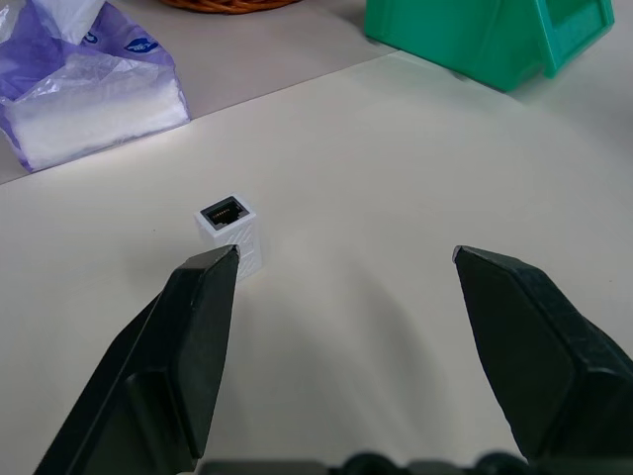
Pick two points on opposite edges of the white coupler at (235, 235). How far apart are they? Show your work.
Real span ≈ 3.3 cm
Edges: (211, 205), (260, 266)
Span in the image = √((260 − 211)² + (266 − 205)²) = 78 px
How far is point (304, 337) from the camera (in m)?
0.146
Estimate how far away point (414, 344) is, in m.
0.145
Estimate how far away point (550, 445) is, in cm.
6.7
